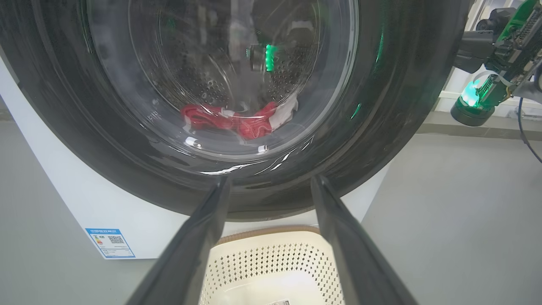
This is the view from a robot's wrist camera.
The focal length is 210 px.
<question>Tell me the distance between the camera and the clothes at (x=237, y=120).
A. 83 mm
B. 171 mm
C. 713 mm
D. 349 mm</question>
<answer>D</answer>
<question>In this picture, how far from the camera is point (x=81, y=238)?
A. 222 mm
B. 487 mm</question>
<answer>B</answer>
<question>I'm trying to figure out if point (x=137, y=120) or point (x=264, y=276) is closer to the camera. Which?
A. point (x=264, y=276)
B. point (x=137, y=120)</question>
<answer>B</answer>
